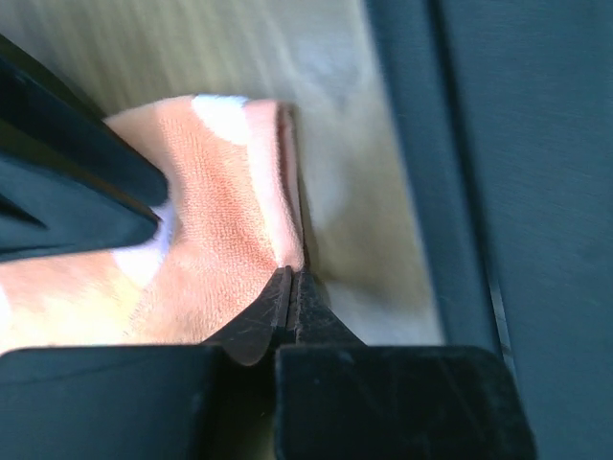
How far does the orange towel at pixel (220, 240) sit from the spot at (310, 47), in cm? 8.2
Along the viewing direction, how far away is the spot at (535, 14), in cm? 11.1
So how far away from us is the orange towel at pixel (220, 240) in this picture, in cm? 15.6
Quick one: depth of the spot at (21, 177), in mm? 113
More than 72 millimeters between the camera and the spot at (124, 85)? yes
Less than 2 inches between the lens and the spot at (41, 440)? yes
